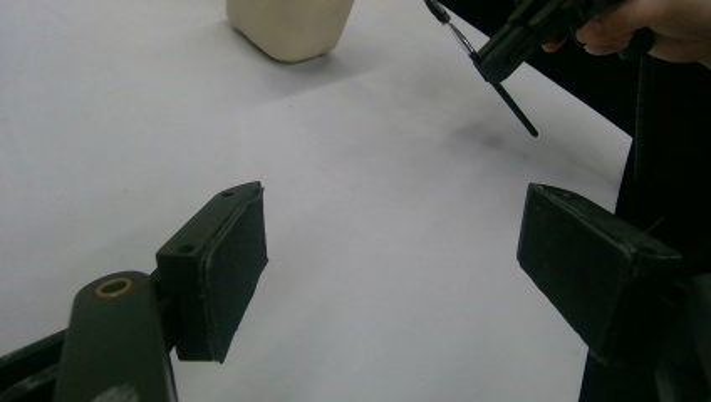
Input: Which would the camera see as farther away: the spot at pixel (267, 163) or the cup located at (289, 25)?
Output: The cup located at (289, 25).
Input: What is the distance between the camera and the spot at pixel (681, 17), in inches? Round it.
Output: 10 in.
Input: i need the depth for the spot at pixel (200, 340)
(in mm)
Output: 72 mm.
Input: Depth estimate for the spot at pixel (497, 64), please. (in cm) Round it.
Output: 28 cm.
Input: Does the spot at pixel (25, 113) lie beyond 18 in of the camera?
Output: No.
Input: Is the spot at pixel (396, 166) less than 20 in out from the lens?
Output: Yes.
